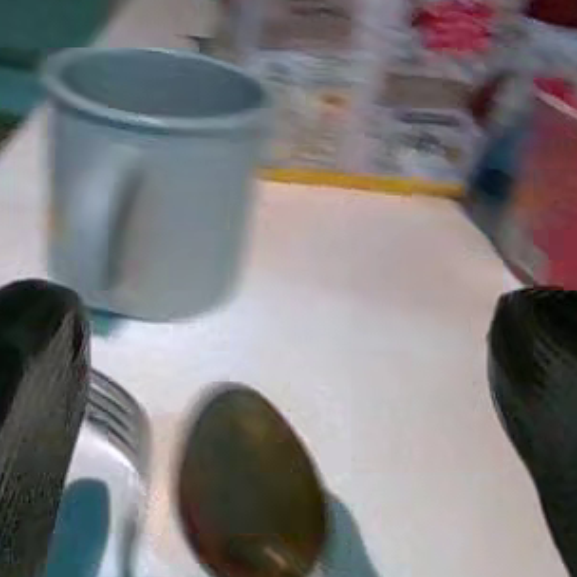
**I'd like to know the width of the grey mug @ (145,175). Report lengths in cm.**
Around 7.0 cm

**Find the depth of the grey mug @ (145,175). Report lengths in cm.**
Around 24.3 cm

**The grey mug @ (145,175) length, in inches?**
Around 4.1 in

